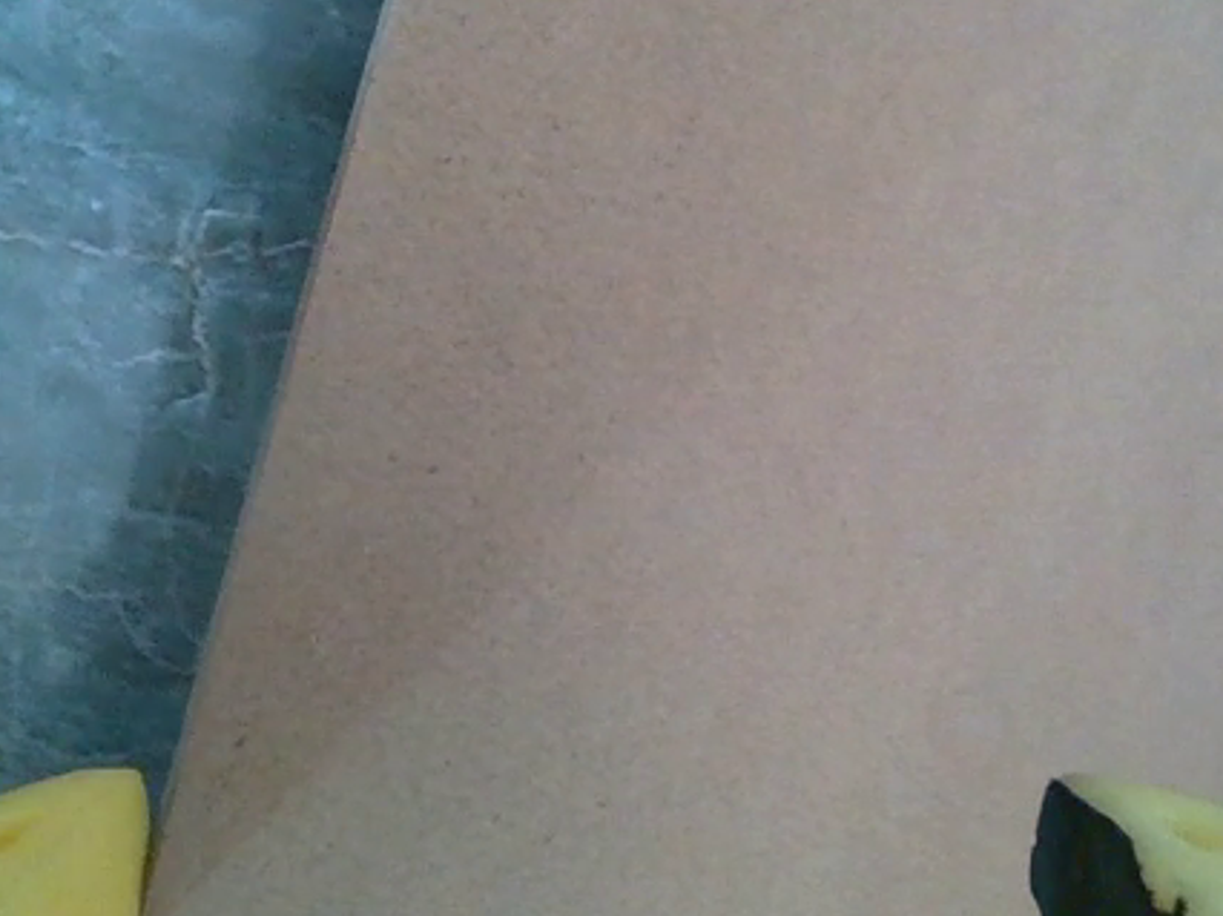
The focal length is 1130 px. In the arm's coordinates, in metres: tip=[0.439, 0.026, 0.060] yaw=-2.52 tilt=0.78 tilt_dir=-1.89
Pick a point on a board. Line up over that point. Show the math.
Board: pixel (848, 360)
Where the gripper would land: (409, 734)
Offset right in the image ≈ 0.071 m
Offset up in the image ≈ 0.041 m
Image right, in the arm's axes = (cos(yaw), sin(yaw)) = (cos(-2.52), sin(-2.52)) = (-0.813, -0.582)
Image up, in the arm's axes = (-sin(yaw), cos(yaw)) = (0.582, -0.813)
Move = offset right × image right + offset up × image up = 0.071 × (-0.813, -0.582) + 0.041 × (0.582, -0.813) = (-0.034, -0.075) m
Target = tip + move = (0.439, 0.026) + (-0.034, -0.075) = (0.405, -0.049) m
Length of the move = √((-0.034)² + (-0.075)²) = 0.082 m
Lined up already (within 0.02 m)? 0.082 ≥ 0.02, so no
